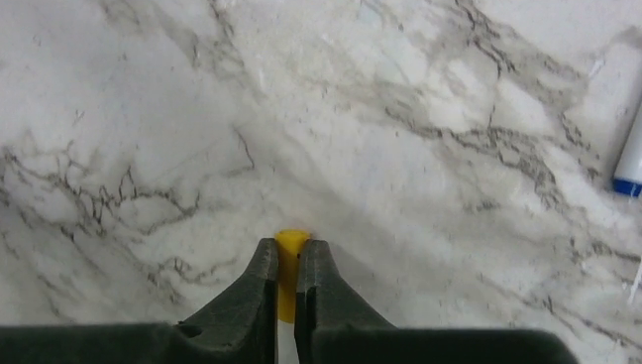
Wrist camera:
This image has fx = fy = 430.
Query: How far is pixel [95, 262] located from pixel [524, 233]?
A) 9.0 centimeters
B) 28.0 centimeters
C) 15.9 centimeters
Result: C)
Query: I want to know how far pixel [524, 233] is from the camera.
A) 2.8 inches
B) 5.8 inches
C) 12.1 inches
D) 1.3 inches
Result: B)
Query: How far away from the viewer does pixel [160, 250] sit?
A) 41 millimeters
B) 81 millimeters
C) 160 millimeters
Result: C)
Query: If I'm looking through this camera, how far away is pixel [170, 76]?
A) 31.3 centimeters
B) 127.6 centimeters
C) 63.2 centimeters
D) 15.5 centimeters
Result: D)
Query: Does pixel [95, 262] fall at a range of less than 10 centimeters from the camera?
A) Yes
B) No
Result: B)
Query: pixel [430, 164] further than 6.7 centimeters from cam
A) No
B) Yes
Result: B)
